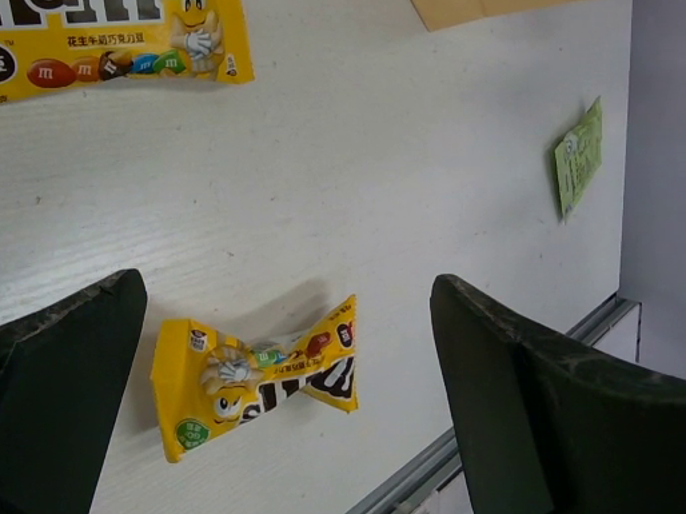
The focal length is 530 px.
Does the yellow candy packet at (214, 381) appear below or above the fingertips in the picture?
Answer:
below
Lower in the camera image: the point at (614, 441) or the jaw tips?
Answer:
the point at (614, 441)
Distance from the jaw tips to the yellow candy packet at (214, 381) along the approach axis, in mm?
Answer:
10 mm
